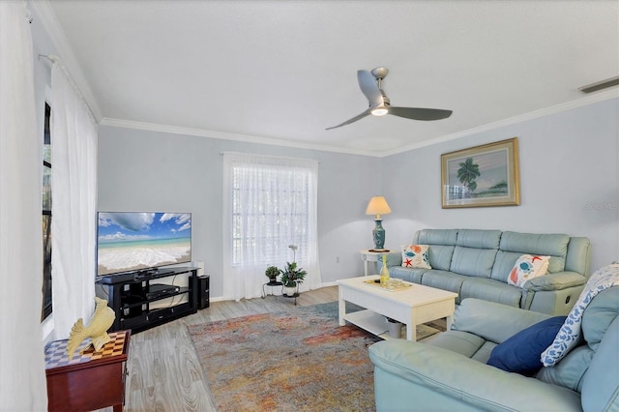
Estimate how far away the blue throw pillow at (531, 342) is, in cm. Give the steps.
Endpoints: (557, 316), (527, 376)
Physical span ≈ 29.3 cm
Span in pixels = sqrt((557 - 527)^2 + (376 - 316)^2) = 67 px
Focal length ≈ 300 px
Depth = focal length * physical span / span in pixels = 300 * 29.3 / 67 = 131.2 cm
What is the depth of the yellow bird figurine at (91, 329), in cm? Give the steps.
Endpoints: (110, 307), (69, 359)
Physical span ≈ 37.0 cm
Span in pixels = sqrt((110 - 69)^2 + (359 - 307)^2) = 66 px
Depth = focal length * physical span / span in pixels = 300 * 37.0 / 66 = 168.2 cm
